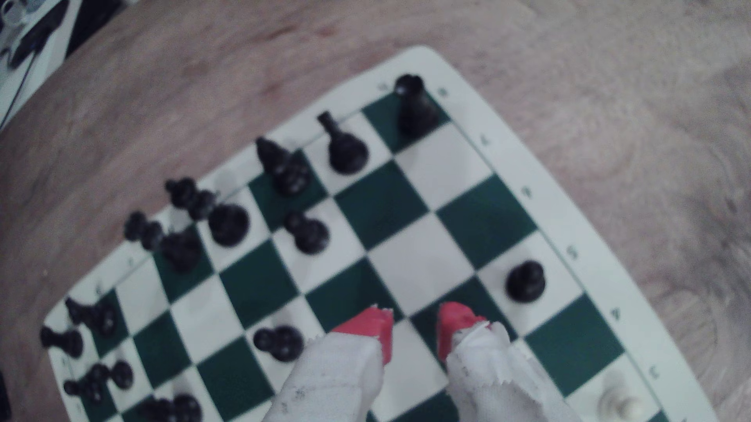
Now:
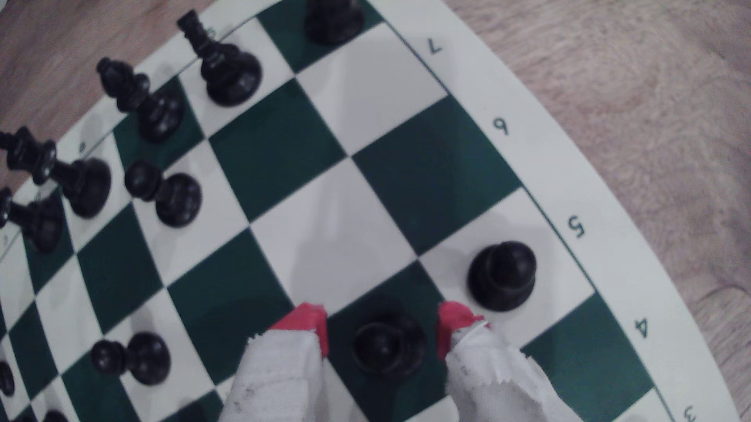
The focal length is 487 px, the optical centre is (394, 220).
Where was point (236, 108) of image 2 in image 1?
[352, 176]
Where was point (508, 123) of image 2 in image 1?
[531, 191]
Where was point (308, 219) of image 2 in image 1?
[407, 250]
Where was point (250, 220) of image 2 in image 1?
[367, 251]
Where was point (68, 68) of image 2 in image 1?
[188, 127]
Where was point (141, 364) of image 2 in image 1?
[284, 347]
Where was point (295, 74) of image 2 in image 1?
[393, 156]
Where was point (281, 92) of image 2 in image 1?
[384, 168]
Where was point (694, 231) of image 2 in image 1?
[653, 255]
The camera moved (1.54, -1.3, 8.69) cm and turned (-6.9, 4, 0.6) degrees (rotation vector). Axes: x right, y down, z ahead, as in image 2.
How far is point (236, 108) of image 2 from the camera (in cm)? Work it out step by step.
Same point in image 1: (352, 176)
Lens distortion: too large to triangulate
Depth ≈ 15.6 cm
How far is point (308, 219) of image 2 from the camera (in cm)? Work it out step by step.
Same point in image 1: (407, 250)
Lens distortion: small
With the camera's turn undone = (407, 250) rotated by (6.9, -4, -0.6) degrees = (373, 191)
Shift in x = 373 − 308 = 65 px
Pixels from centre = 373 − 394 = -21 px
Depth = (focal length × move right − pixels from centre × move ahead) / shift = (487 × 1.54 − (-21) × 8.69) / 65 = (749.98 − (-182.49)) / 65 = 932.47 / 65 = 14.3 cm
